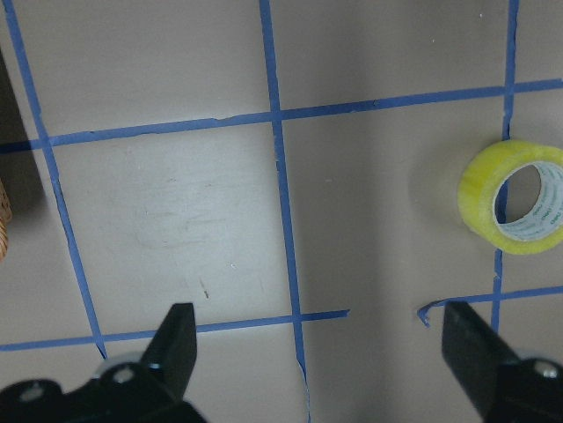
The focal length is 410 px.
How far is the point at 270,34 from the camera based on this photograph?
390 millimetres

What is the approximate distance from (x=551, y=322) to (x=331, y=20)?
43.8 centimetres

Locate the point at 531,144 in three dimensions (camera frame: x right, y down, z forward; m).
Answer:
(0.232, -0.062, 0.392)

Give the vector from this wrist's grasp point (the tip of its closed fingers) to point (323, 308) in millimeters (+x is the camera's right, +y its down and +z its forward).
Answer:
(29, 78, 326)

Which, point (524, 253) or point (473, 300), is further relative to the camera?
point (473, 300)

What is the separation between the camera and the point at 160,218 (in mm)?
444

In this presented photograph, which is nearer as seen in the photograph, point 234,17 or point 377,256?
point 234,17

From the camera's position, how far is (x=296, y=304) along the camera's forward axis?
1.583 feet

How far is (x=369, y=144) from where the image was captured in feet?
1.398

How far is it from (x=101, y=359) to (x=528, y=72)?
569mm

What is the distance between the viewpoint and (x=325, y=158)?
1.408 feet

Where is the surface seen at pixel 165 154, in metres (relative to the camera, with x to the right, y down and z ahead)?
(-0.126, -0.057, 0.423)

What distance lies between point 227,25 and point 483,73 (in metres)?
0.254

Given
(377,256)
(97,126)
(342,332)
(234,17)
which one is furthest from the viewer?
(342,332)

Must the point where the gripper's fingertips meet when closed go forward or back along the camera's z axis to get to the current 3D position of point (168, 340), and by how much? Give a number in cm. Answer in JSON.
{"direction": "back", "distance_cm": 4.3}

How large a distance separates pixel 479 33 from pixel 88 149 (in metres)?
0.403

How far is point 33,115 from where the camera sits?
0.406 metres

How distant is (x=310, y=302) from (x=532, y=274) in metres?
0.262

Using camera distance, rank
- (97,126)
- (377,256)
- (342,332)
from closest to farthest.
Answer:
(97,126), (377,256), (342,332)

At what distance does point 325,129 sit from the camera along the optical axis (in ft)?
1.376

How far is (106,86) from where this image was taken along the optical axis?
400 millimetres

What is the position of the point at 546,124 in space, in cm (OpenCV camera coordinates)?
(26.8, -8.8, 42.6)

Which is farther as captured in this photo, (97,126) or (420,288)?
(420,288)

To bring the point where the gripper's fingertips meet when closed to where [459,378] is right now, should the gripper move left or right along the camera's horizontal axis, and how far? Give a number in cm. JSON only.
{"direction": "right", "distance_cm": 4.3}

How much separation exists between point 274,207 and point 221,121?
0.106 m

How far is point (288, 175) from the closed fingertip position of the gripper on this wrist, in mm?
285

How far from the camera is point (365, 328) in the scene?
0.496 metres
